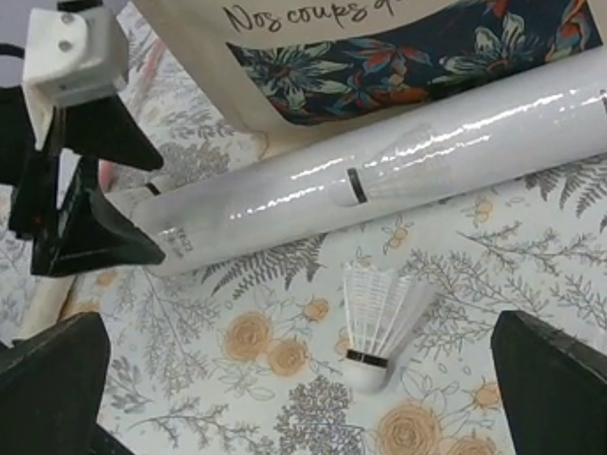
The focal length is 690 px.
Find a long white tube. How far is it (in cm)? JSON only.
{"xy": [597, 101], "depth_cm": 41.0}
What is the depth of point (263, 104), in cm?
52.6
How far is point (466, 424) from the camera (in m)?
0.40
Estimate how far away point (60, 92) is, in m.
0.35
